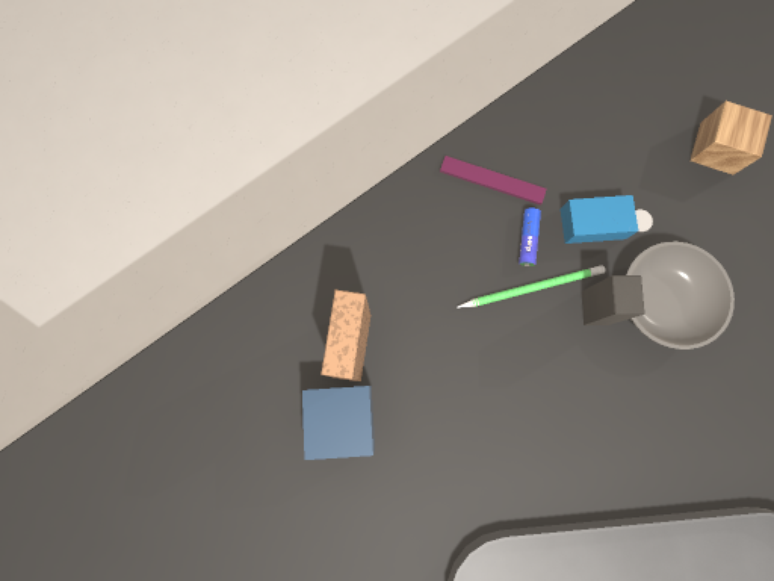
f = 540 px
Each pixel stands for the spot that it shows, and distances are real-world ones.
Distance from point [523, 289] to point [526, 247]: 3.7cm
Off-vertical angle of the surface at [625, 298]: 90 degrees
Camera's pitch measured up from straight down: 11 degrees
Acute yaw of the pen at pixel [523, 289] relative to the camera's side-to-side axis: 15 degrees
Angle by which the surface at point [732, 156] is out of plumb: 1 degree
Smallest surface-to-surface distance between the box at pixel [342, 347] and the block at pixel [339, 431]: 0.5cm
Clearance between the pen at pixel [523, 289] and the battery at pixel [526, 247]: 1.5cm
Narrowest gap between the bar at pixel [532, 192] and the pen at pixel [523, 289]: 6.8cm
